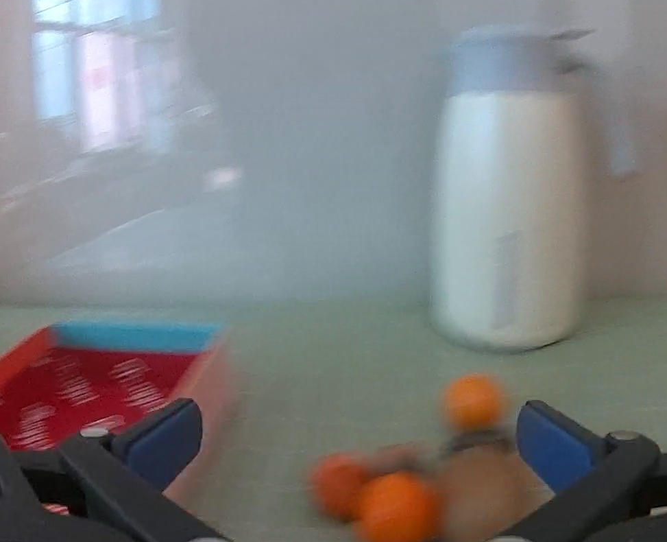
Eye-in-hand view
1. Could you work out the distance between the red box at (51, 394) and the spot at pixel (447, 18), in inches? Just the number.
19.1
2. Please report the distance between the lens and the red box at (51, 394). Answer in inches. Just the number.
14.1
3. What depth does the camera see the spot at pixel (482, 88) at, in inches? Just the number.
14.2
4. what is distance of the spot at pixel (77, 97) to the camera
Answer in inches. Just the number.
20.7
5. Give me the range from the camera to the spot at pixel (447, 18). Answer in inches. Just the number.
17.4
